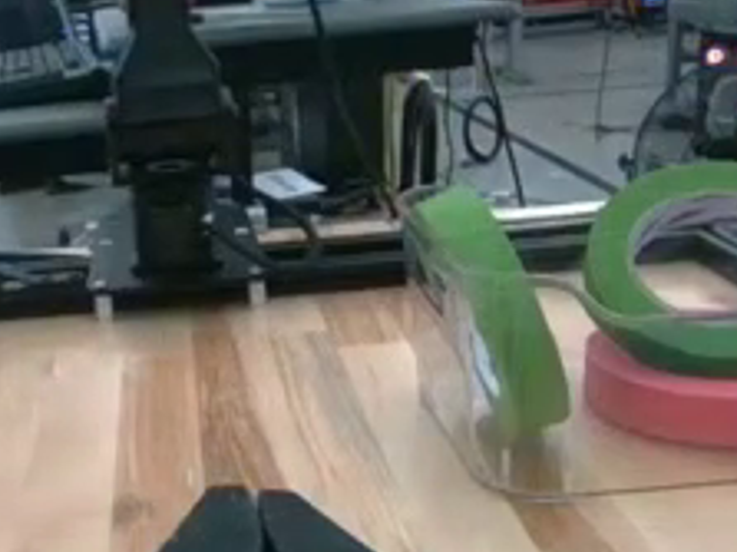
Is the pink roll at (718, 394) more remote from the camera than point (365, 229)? No
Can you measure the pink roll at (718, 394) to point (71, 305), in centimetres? 42.8 cm
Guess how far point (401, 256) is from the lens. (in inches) 31.6 in
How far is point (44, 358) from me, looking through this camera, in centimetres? 65.9 cm
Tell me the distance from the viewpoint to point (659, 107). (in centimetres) 413.9 cm
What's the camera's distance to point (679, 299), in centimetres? 68.8 cm
